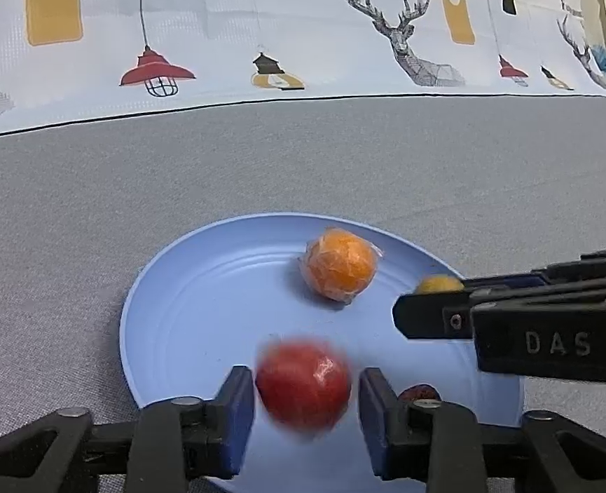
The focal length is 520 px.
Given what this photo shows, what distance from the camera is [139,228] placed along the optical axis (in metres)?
0.33

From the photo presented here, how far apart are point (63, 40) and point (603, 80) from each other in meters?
1.13

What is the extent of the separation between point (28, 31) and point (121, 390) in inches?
16.31

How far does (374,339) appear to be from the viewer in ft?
0.94

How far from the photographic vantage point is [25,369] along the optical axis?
223mm

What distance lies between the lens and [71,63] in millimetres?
471

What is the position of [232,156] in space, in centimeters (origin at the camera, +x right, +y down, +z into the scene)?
(-5.9, -7.5, 42.8)

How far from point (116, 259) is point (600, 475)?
11.13 inches

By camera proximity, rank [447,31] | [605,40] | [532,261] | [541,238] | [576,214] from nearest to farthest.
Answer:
[532,261], [541,238], [576,214], [447,31], [605,40]

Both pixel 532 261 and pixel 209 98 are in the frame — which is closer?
pixel 532 261

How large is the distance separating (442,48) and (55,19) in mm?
560

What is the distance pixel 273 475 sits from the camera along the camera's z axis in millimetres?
199

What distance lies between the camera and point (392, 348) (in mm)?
281

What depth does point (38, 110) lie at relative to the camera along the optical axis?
0.43 m

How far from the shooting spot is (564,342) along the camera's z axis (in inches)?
4.71

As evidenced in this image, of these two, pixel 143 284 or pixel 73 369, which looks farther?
pixel 143 284

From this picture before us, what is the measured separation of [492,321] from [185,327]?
169mm

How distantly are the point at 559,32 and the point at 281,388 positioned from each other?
111.5 cm

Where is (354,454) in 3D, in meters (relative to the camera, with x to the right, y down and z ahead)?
(0.023, 0.092, 0.217)

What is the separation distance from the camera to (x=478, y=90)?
0.73 meters

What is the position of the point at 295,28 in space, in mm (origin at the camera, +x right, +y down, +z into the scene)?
(-9, -274, 617)

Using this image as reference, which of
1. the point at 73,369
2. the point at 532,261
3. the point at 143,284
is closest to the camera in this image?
the point at 73,369
